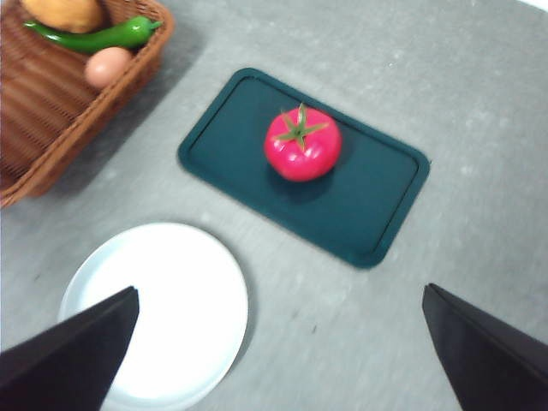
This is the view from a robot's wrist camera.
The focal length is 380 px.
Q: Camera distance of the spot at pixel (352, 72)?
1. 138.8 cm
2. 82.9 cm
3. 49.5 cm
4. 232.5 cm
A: 3
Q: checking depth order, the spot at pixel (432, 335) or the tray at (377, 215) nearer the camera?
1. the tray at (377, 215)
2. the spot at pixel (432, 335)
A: 2
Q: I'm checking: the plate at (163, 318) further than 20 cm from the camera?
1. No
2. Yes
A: 2
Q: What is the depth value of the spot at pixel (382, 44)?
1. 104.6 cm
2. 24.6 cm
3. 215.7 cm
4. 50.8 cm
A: 4
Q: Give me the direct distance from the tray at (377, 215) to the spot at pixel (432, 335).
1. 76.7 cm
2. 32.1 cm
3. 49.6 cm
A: 2
